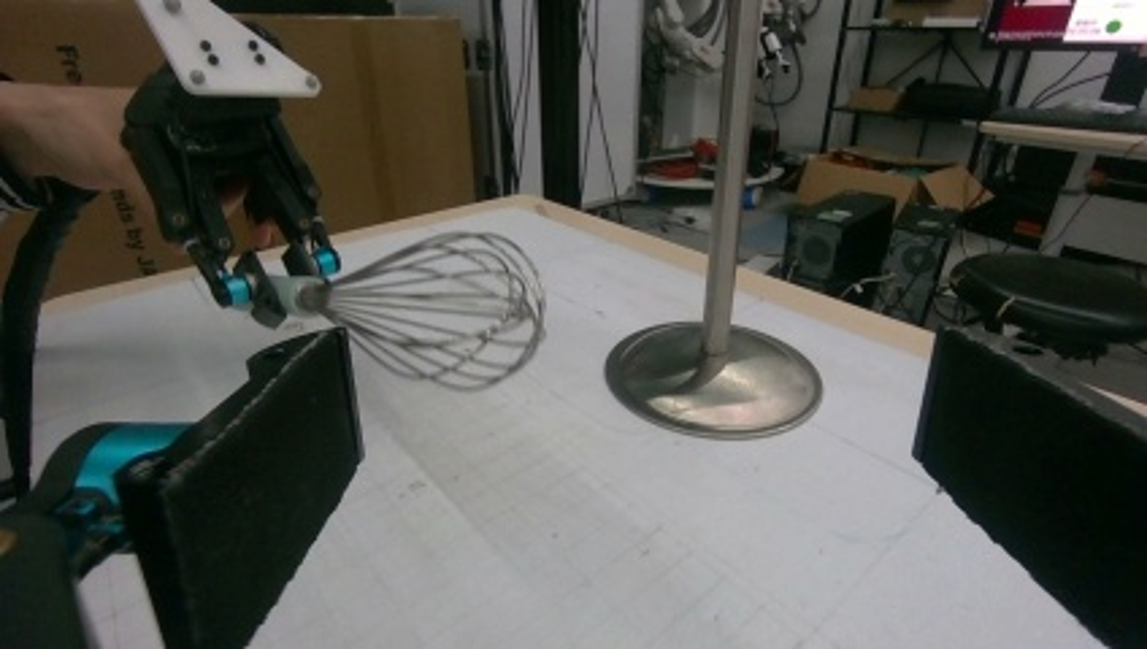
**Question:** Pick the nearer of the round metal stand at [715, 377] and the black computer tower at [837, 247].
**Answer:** The round metal stand.

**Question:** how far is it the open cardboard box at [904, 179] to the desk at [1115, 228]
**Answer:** About 92.4cm.

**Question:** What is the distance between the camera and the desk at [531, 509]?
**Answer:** About 30.1cm.

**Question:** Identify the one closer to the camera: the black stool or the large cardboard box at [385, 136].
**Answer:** The black stool.

